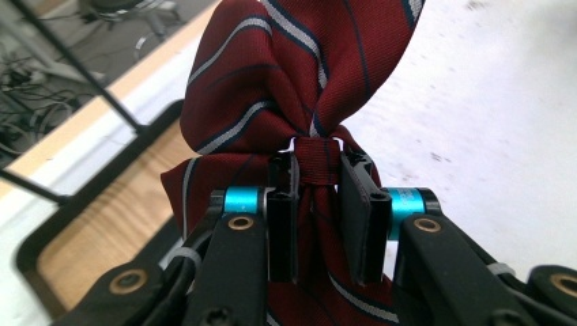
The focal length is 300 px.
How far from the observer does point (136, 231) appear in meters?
0.25

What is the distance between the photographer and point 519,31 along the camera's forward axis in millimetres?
316

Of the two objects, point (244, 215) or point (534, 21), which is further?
point (534, 21)

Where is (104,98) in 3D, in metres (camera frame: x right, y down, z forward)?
(-0.153, -0.054, 0.243)

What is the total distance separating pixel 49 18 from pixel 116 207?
234.5cm

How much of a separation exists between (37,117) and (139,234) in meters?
1.56

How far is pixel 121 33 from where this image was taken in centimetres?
167.4

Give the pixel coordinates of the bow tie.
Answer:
(272, 75)

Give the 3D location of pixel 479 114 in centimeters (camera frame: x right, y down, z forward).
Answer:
(17.6, -4.5, 27.1)

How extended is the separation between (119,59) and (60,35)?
0.58 metres

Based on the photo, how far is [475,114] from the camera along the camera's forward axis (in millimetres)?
271

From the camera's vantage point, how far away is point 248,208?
85mm

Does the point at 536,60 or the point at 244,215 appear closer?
the point at 244,215

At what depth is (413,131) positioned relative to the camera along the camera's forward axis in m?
0.27

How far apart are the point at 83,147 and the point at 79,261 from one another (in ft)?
0.47

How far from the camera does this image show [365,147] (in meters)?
0.27

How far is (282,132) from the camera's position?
0.11m

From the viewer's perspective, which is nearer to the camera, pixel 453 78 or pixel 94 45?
pixel 453 78
